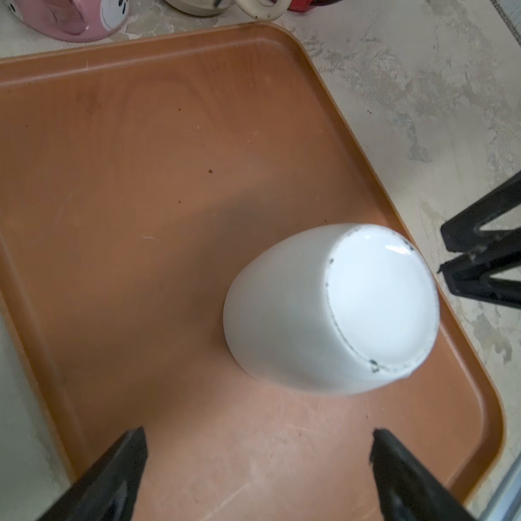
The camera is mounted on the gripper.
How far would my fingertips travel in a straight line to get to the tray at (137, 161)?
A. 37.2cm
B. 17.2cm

B. 17.2cm

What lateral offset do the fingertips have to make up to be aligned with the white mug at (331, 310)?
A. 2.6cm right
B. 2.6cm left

A. 2.6cm right

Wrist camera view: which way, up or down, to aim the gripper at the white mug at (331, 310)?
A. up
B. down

A. up

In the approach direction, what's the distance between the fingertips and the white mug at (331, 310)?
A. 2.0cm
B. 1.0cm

A. 2.0cm

